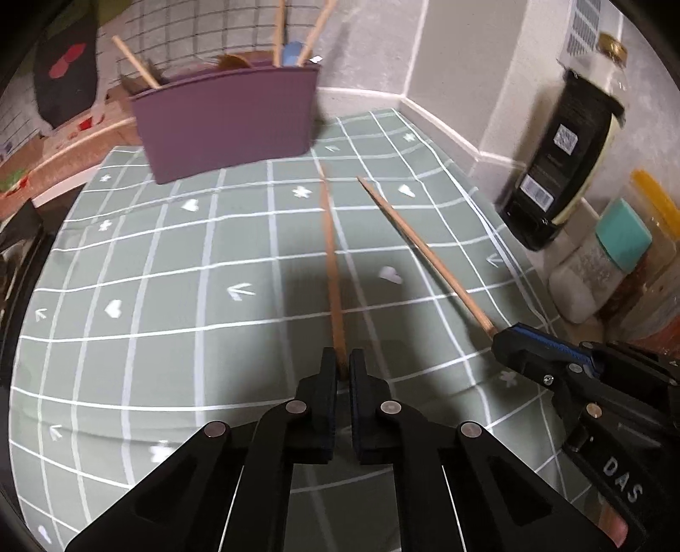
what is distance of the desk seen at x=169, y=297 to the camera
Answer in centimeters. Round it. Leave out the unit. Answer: 14
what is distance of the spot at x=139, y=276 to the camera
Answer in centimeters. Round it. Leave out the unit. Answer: 15
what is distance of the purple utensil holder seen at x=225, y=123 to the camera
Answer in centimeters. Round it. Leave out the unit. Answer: 19
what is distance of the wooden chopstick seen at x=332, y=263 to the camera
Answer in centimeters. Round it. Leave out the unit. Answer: 17
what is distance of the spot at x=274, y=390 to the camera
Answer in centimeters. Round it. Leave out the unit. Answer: 12
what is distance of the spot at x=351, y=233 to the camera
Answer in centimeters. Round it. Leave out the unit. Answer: 19
